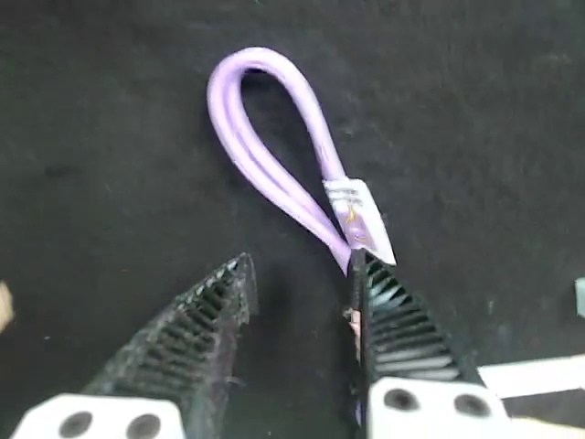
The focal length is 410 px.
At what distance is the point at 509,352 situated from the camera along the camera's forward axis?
180 millimetres

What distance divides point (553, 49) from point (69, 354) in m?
0.218

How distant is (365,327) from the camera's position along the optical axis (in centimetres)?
10.0

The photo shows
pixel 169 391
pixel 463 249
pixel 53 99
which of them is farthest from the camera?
pixel 463 249

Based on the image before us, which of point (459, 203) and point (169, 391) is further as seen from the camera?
point (459, 203)

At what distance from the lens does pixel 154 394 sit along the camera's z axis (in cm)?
8.3

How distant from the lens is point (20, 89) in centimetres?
13.9

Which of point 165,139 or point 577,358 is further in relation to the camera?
point 577,358

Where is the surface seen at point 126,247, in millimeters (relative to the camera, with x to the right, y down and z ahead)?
(-59, 12, 153)

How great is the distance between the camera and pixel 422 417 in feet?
0.236

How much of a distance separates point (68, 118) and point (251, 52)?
6.7 centimetres

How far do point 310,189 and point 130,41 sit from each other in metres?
0.081

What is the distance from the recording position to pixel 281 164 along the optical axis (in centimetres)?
15.3

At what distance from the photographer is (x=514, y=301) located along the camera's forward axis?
0.577ft

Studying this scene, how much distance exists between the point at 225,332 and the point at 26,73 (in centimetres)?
11.0

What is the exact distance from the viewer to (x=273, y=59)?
0.138 m

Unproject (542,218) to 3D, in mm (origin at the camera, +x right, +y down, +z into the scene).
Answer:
(105, 1, 170)

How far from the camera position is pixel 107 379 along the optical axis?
85 millimetres

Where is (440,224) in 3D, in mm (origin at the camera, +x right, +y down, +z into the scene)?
(61, 4, 165)

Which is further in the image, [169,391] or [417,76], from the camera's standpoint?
[417,76]

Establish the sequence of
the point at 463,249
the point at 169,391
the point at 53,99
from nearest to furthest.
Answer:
the point at 169,391
the point at 53,99
the point at 463,249

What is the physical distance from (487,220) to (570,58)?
0.229 feet

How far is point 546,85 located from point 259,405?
0.561ft
